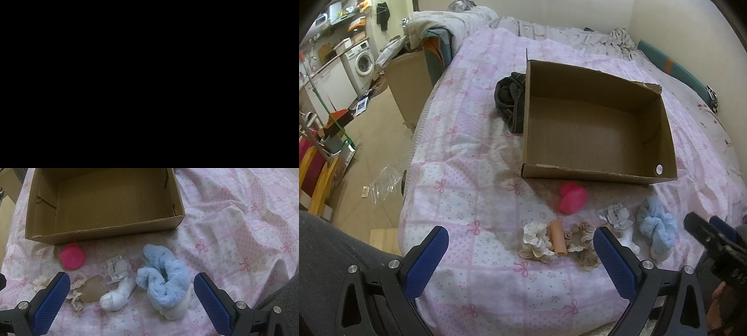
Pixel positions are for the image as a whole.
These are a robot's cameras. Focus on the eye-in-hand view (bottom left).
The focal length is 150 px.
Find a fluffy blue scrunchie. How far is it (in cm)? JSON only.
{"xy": [162, 281], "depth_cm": 18.5}
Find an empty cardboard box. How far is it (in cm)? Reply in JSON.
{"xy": [105, 194], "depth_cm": 33.2}
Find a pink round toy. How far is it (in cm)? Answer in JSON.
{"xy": [72, 256], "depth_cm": 25.2}
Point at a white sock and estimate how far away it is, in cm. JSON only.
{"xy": [116, 296], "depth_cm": 20.6}
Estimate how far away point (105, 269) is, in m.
0.256
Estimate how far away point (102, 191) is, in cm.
33.5
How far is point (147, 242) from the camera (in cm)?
26.4
